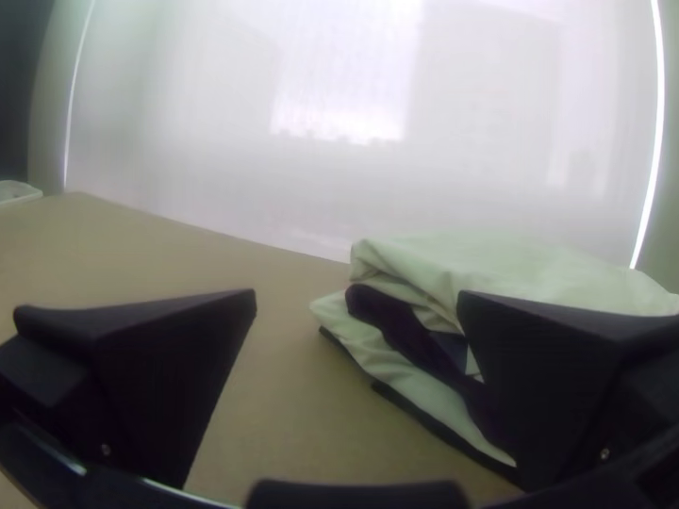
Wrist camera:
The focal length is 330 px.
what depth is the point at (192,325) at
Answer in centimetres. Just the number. 7.2
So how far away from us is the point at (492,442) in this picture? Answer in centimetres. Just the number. 19.2
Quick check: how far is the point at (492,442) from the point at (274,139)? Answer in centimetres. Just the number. 67.1
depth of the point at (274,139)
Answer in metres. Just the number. 0.673
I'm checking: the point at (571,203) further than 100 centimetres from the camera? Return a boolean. False
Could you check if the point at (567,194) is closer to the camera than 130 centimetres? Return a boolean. True
